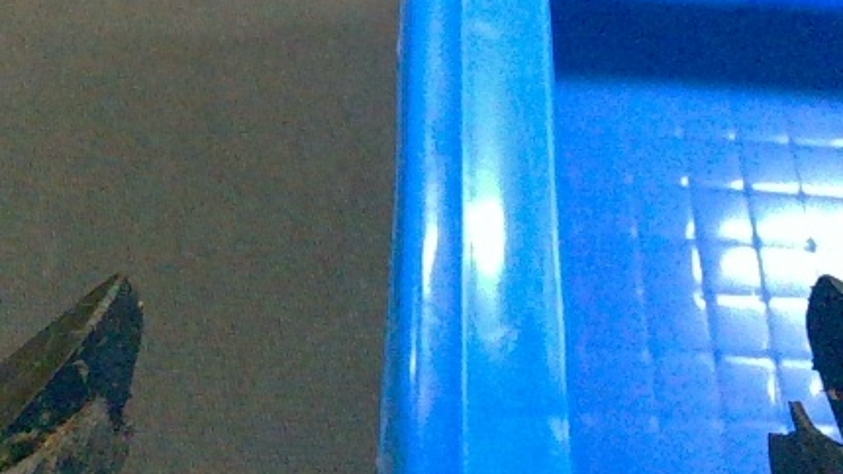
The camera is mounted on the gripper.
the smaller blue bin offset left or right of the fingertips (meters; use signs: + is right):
0.12
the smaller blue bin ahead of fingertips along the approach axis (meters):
0.23
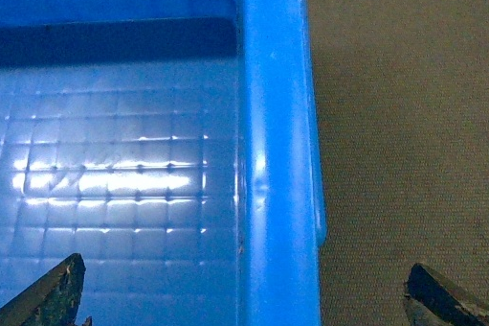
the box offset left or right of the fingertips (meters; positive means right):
-0.09
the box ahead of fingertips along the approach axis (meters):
0.20
